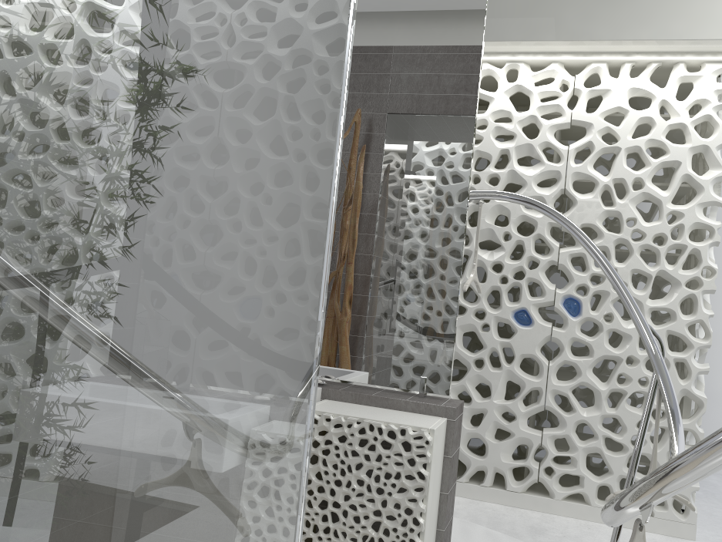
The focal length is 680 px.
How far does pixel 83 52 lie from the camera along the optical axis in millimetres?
518

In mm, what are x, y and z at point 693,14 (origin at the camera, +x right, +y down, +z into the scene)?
(2044, -1575, 4160)

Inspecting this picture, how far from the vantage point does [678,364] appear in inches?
193

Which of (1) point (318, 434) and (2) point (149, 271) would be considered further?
(1) point (318, 434)

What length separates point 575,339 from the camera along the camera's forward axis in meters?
4.67

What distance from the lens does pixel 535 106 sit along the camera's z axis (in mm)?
4805

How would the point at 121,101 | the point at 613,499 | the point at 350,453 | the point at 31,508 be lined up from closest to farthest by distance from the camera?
1. the point at 31,508
2. the point at 121,101
3. the point at 613,499
4. the point at 350,453

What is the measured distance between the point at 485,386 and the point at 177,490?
5465 mm

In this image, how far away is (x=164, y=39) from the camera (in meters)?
0.61

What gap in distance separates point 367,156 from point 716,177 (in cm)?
284

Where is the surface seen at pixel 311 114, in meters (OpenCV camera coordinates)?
(-0.07, -0.22, 0.95)

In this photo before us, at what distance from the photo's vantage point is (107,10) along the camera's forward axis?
538mm

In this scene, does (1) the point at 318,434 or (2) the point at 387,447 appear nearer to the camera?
(1) the point at 318,434

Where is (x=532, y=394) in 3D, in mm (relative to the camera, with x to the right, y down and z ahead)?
(1249, 896, 4967)

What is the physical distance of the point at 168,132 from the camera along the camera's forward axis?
63cm

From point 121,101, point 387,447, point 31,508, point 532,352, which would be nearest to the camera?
point 31,508

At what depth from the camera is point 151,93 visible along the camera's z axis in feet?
1.98

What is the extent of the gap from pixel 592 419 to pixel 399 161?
273cm

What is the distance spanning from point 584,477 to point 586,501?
170mm

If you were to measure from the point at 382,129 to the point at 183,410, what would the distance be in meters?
2.21

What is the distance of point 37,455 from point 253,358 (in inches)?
13.9

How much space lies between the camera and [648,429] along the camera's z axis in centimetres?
451

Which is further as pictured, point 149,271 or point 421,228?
point 421,228
